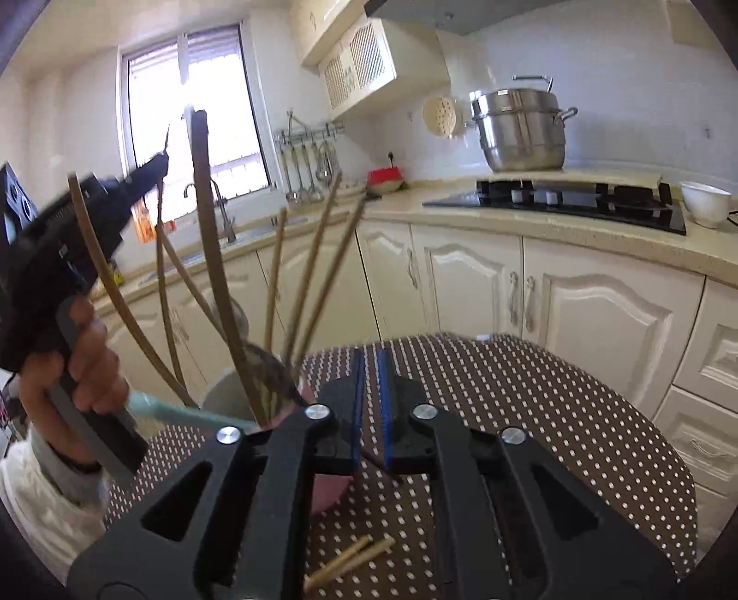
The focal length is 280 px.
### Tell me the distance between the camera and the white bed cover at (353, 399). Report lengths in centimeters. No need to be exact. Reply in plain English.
I'd need a view that shows the white bed cover, and this one doesn't.

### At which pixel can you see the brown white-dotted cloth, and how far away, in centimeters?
(530, 406), 22 cm

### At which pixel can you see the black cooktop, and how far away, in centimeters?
(562, 203), 52 cm

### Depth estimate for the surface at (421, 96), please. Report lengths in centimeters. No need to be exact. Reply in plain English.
123 cm.

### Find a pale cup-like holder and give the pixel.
(226, 393)

